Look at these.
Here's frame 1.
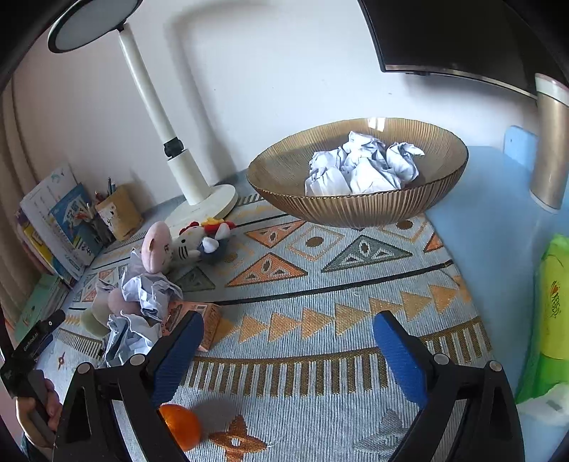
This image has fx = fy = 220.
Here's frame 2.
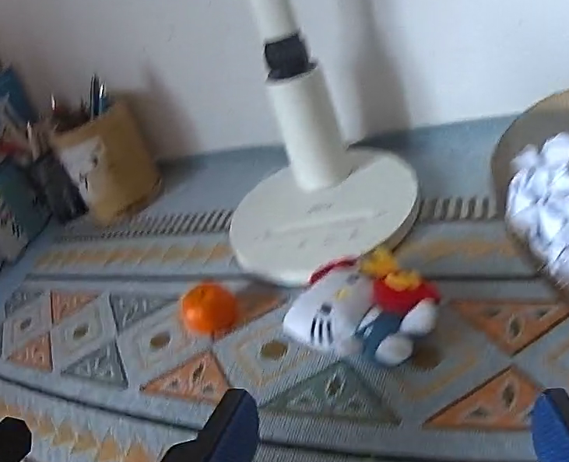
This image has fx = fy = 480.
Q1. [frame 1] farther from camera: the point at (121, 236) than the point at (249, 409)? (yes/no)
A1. Yes

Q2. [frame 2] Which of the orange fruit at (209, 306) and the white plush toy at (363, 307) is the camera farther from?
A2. I'd go with the orange fruit.

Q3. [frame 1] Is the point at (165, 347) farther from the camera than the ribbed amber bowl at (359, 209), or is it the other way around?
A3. My answer is the ribbed amber bowl at (359, 209).

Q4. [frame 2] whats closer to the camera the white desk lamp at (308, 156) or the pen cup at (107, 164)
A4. The white desk lamp.

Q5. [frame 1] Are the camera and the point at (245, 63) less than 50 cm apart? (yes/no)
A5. Yes

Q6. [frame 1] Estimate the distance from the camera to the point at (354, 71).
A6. Roughly 27.6 cm.

